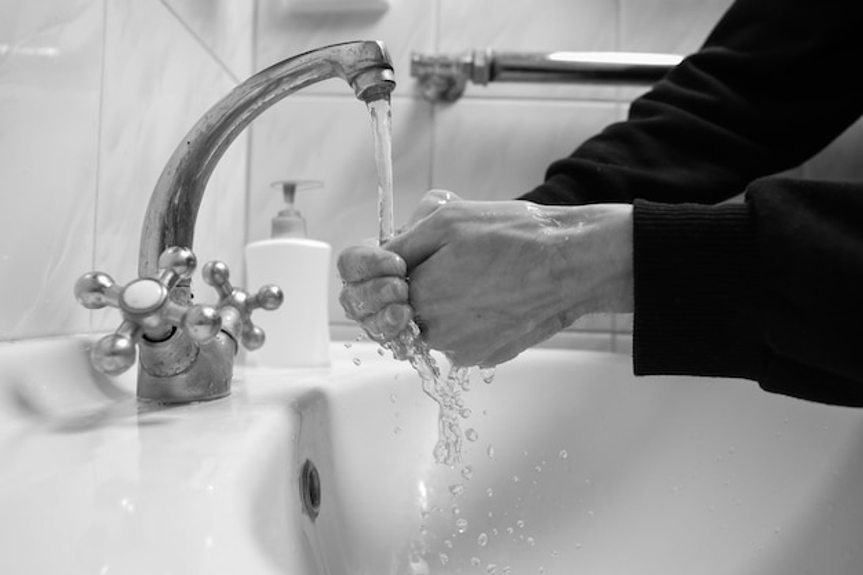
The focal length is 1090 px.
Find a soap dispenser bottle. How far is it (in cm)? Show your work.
Location: (297, 286)
Endpoints: (288, 181), (295, 366)
Apparent size = √((295 − 288)² + (366 − 181)²) = 185 px
Real size ≈ 15.0 cm
Distance = focal length × real size / apparent size = 1090 × 15.0 / 185 = 88.4 cm
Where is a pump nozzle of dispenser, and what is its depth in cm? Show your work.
Location: (291, 214)
Endpoints: (286, 236), (298, 179)
Apparent size = √((298 − 286)² + (236 − 179)²) = 58 px
Real size ≈ 4.7 cm
Distance = focal length × real size / apparent size = 1090 × 4.7 / 58 = 88.3 cm
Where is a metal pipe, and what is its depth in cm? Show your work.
Location: (532, 71)
Endpoints: (411, 73), (678, 62)
Apparent size = √((678 − 411)² + (73 − 62)²) = 267 px
Real size ≈ 25.6 cm
Distance = focal length × real size / apparent size = 1090 × 25.6 / 267 = 104.5 cm
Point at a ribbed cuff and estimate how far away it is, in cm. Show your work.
Location: (695, 290)
Endpoints: (687, 204), (703, 374)
Apparent size = √((703 − 687)² + (374 − 204)²) = 171 px
Real size ≈ 10.4 cm
Distance = focal length × real size / apparent size = 1090 × 10.4 / 171 = 66.3 cm
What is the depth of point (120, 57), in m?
0.78
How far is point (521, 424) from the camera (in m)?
0.92
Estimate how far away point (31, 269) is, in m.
0.68
